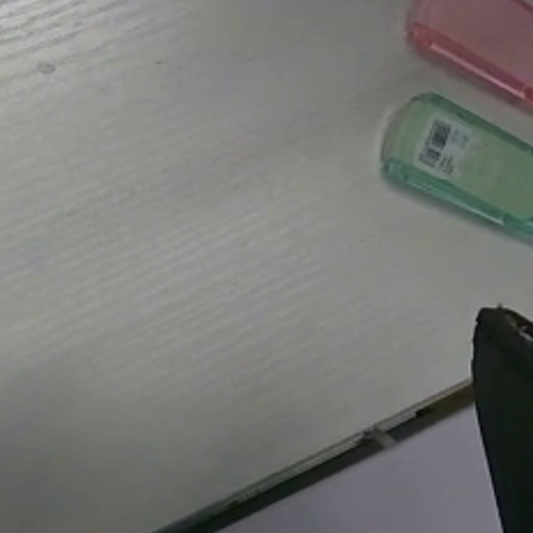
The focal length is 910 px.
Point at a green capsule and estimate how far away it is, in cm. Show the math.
Location: (508, 182)
Endpoints: (489, 226), (529, 146)
Size in the image = √((529 - 489)² + (226 - 146)²) = 89 px
Real size ≈ 2.6 cm
Depth = focal length · real size / size in the image = 910 · 2.6 / 89 = 26.6 cm
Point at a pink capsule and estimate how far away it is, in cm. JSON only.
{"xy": [531, 58], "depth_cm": 26.4}
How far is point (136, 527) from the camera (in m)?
0.26
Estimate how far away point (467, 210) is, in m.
0.27
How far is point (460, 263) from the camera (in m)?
0.28
